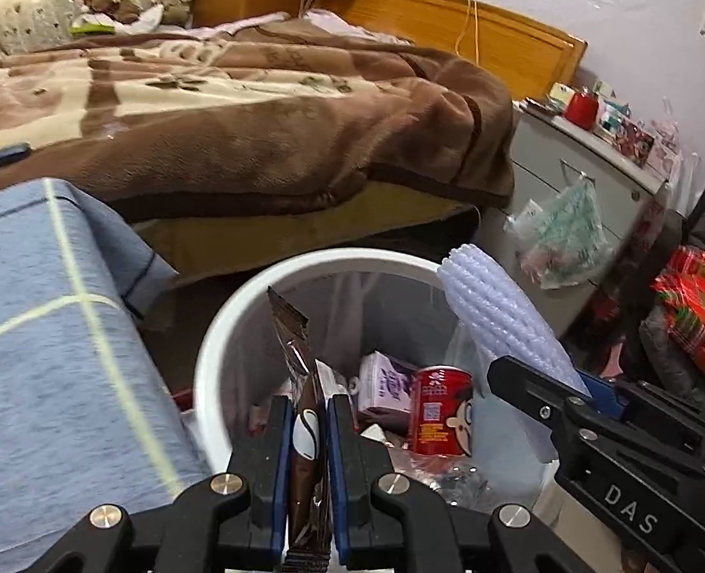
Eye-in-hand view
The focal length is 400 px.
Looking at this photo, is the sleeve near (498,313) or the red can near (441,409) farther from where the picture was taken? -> the red can
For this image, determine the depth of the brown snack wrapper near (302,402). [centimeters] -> approx. 10.8 centimeters
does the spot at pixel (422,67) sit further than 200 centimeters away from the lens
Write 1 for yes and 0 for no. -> 0
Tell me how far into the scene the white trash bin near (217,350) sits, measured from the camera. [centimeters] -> approx. 20.4 centimeters
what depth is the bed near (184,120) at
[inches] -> approx. 20.6 inches
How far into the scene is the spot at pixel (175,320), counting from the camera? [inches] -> approx. 27.5 inches
